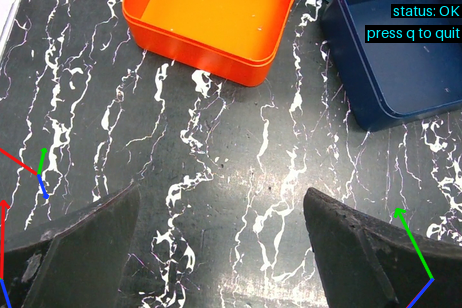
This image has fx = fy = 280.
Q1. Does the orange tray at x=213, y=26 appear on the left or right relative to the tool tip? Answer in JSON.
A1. {"answer": "left"}

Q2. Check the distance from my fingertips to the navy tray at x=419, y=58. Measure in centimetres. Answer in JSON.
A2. {"answer_cm": 38.7}

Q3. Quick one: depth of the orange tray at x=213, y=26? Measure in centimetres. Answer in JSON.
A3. {"answer_cm": 37.1}

